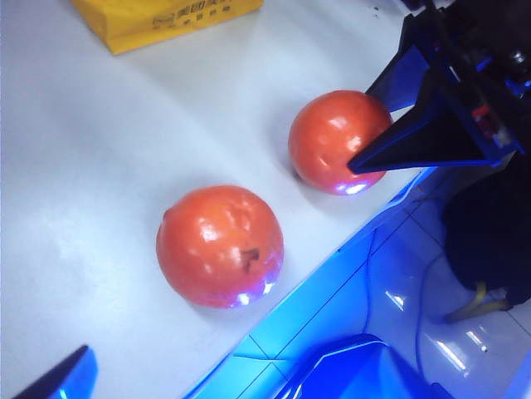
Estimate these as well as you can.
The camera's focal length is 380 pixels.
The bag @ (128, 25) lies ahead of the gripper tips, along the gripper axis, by 26.0 cm.
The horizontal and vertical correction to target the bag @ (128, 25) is 10.6 cm to the left and 5.5 cm up.
